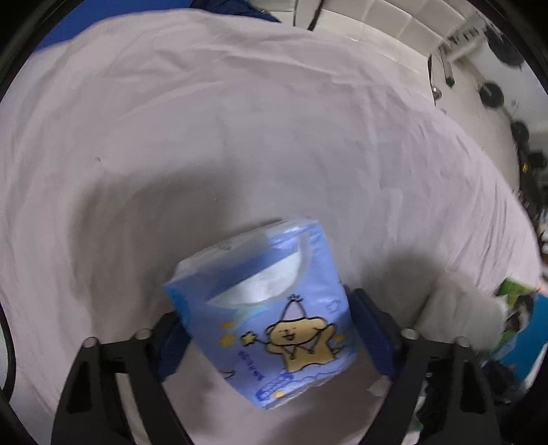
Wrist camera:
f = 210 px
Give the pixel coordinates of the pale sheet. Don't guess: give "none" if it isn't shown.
(240, 120)
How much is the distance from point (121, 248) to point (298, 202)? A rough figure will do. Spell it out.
Ten centimetres
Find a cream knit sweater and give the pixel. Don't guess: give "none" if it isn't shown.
none
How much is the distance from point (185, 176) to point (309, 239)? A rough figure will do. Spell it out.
Seven centimetres
